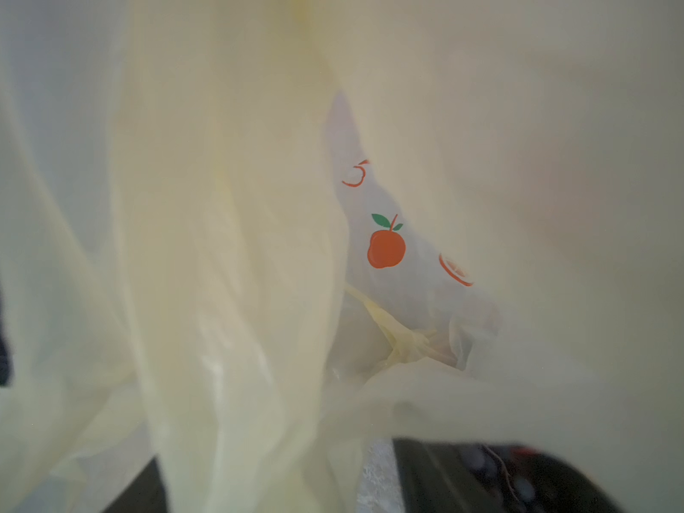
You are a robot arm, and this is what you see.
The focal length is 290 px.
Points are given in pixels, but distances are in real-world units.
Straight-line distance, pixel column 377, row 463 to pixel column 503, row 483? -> around 232 mm
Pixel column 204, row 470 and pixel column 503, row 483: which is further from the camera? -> pixel column 503, row 483
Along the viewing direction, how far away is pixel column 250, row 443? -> around 189 mm
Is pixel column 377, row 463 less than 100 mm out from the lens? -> yes
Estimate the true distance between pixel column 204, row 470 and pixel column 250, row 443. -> around 31 mm
